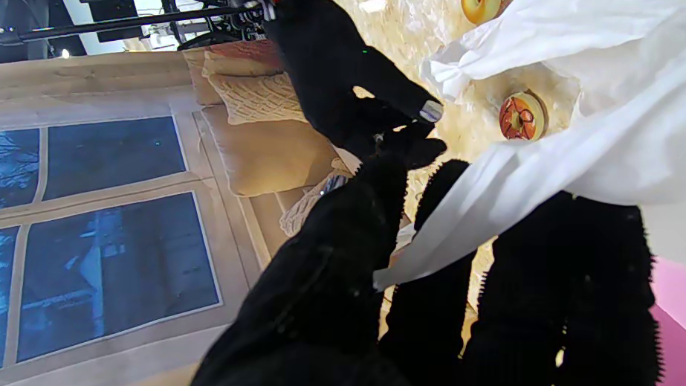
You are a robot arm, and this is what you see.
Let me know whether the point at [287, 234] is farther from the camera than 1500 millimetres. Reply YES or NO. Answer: NO
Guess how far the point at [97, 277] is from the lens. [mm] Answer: 552 millimetres
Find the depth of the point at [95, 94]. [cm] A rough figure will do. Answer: 94 centimetres
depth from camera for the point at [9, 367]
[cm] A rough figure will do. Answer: 46 centimetres
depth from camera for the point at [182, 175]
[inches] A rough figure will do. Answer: 29 inches
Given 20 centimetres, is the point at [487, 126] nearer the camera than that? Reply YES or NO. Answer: NO
